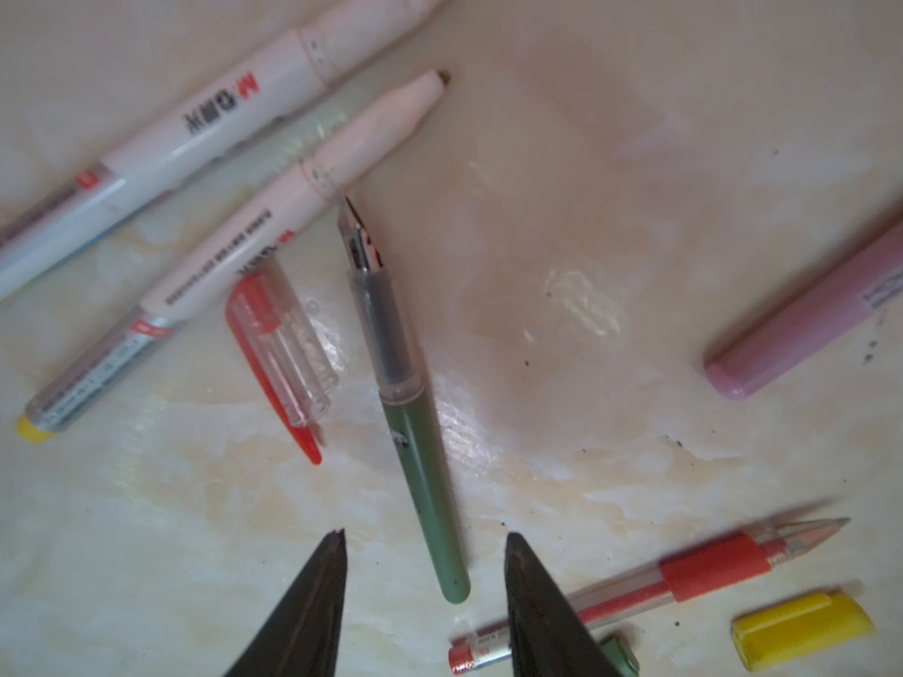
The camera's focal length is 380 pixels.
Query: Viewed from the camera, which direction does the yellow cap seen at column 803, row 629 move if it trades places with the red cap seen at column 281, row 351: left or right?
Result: Left
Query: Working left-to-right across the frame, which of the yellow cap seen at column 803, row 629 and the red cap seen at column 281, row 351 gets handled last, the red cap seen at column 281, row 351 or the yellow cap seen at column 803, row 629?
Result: The yellow cap
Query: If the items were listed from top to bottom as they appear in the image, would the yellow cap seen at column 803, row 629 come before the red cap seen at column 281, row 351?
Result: No
